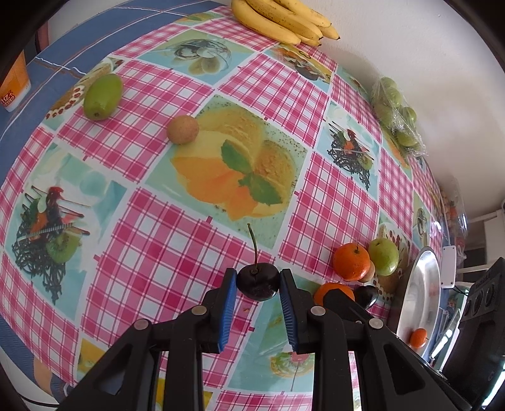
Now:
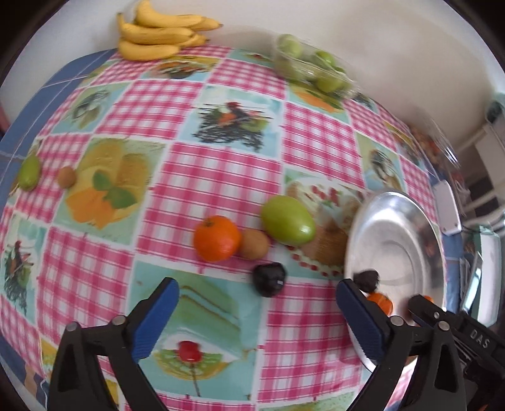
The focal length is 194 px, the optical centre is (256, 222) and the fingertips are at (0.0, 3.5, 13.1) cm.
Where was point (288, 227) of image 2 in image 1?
[386, 264]
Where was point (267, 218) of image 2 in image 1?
[376, 252]
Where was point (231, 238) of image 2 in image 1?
[367, 266]
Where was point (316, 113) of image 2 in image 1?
[396, 165]
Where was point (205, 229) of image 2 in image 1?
[354, 255]
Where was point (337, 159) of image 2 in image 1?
[402, 211]
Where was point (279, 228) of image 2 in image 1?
[382, 262]
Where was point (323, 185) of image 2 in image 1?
[395, 231]
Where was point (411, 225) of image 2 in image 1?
[427, 275]
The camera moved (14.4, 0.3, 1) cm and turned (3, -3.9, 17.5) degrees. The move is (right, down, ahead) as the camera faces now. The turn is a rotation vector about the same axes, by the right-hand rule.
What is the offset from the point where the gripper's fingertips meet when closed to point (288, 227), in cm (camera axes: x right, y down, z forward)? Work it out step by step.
Match in image 1: (386, 264)
Lens distortion: too large to triangulate
Depth by eye ≈ 15.5 cm
Right of the camera = (x - centre x) * depth / focal length = (288 - 256) * 15.5 / 194 = 2.6 cm
Down from the camera = (y - centre y) * depth / focal length = (227 - 222) * 15.5 / 194 = 0.4 cm
From the fingertips = (right, down, depth) - fingertips = (2.6, 0.4, 15.5) - (0.0, 3.5, 13.1) = (2.6, -3.1, 2.4) cm
Between the fingers? no
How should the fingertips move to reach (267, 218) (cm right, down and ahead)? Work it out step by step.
Match in image 1: (376, 252)
Lens distortion: too large to triangulate
Depth by eye ≈ 15.8 cm
Right of the camera = (x - centre x) * depth / focal length = (267 - 256) * 15.8 / 194 = 0.9 cm
Down from the camera = (y - centre y) * depth / focal length = (218 - 222) * 15.8 / 194 = -0.3 cm
From the fingertips = (right, down, depth) - fingertips = (0.9, -0.3, 15.8) - (0.0, 3.5, 13.1) = (0.9, -3.8, 2.7) cm
Between the fingers? no
